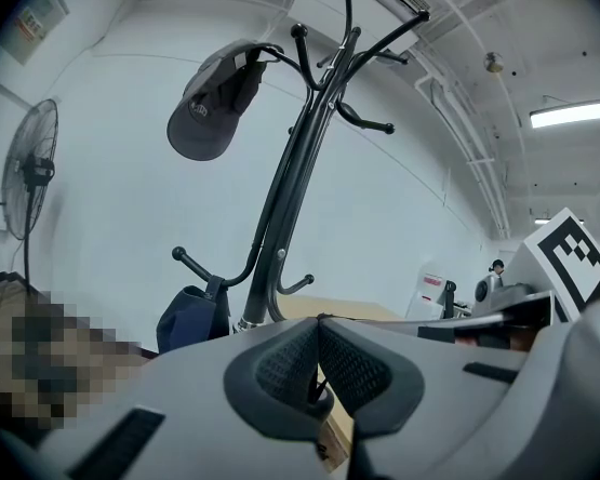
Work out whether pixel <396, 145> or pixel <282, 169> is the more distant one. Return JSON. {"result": "pixel <396, 145>"}
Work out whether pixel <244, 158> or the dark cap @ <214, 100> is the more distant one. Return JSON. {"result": "pixel <244, 158>"}
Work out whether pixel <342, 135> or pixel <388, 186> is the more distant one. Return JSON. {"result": "pixel <388, 186>"}
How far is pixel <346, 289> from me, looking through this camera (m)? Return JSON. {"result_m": 1.29}
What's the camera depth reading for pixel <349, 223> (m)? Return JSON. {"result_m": 1.25}
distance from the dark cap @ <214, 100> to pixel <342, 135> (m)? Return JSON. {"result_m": 1.20}
